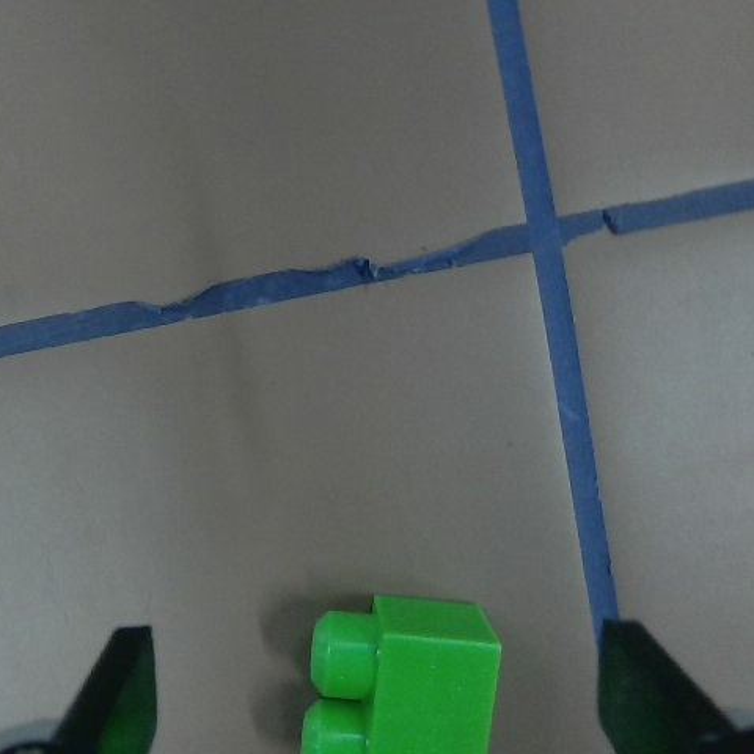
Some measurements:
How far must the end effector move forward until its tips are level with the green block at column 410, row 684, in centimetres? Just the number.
6.2
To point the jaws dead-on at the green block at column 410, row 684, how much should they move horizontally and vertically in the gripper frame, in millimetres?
right 17, down 45
